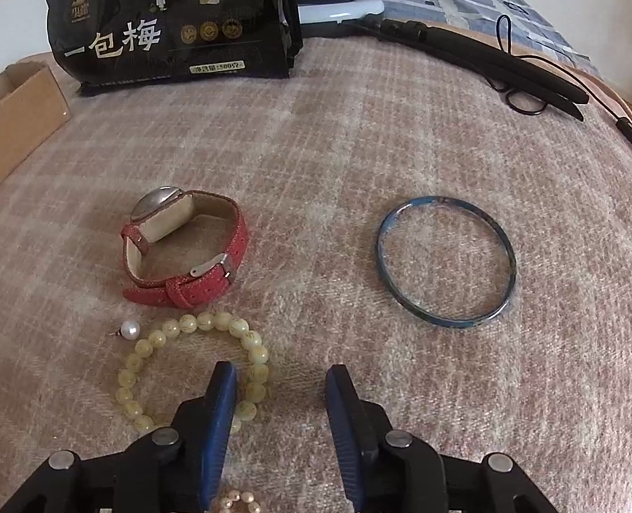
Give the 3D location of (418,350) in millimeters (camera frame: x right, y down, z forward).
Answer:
(41, 36, 130)

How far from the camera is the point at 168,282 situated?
0.129 metres

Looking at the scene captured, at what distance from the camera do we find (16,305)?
14.2cm

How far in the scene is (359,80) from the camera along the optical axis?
0.246 metres

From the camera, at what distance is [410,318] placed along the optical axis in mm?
138

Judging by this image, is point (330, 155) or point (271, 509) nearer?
point (271, 509)

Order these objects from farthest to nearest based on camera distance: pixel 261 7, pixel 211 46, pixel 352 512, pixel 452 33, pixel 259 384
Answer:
pixel 452 33 > pixel 211 46 > pixel 261 7 > pixel 259 384 > pixel 352 512

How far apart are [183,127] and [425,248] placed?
176mm

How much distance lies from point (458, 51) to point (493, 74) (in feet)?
0.125

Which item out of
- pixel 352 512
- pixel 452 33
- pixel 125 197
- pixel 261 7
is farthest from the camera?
pixel 452 33

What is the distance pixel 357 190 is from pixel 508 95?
0.200 meters

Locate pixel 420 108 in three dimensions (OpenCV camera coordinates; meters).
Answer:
(0.077, -0.105, 0.226)

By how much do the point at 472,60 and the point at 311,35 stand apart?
15.7 cm

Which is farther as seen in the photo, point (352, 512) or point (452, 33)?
point (452, 33)

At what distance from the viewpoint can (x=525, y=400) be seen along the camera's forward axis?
11.6 cm

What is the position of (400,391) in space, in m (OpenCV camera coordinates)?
(0.033, 0.050, 0.121)

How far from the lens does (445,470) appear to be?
2.59 inches

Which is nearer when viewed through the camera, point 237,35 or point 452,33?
point 237,35

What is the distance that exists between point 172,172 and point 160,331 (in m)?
0.104

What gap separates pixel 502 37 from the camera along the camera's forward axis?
373 mm

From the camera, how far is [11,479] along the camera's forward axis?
8.9 cm

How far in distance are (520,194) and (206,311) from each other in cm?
18.3

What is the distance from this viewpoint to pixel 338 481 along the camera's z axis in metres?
0.103
